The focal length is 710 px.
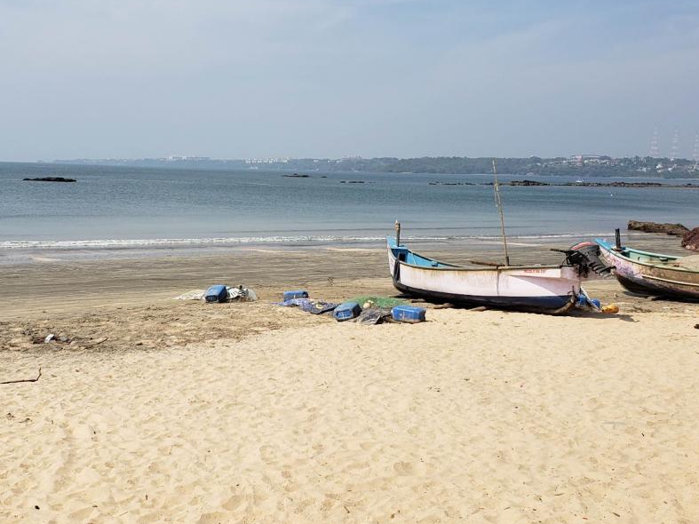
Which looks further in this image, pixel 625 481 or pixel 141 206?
pixel 141 206

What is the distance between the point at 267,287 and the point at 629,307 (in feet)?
27.8

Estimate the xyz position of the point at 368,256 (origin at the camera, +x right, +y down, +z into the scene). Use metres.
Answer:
(0.65, -0.19, 25.42)

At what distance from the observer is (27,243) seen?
25877mm

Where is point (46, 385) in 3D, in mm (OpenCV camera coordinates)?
(-3731, 1515, 8527)

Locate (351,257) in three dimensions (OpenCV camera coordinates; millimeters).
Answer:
(47, -158, 24942)

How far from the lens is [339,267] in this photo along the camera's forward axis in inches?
870

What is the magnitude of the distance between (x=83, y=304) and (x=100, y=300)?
1.77 feet

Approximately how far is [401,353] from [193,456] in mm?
4675

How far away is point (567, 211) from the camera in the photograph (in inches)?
2336

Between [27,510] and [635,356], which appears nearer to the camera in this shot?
[27,510]

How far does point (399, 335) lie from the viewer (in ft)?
38.3

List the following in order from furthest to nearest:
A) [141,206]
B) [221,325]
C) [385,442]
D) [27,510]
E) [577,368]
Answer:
1. [141,206]
2. [221,325]
3. [577,368]
4. [385,442]
5. [27,510]

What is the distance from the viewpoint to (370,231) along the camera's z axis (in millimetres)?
36391

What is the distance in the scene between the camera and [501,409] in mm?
7865

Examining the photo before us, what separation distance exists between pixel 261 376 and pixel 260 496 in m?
3.49

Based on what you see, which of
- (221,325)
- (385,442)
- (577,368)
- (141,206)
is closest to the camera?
(385,442)

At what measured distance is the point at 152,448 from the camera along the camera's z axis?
651 centimetres

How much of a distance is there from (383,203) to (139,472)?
5958 cm

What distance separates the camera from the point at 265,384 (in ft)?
28.5

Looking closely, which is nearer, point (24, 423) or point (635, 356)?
point (24, 423)

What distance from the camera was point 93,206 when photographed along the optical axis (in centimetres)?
4891

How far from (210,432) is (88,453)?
1.17 meters
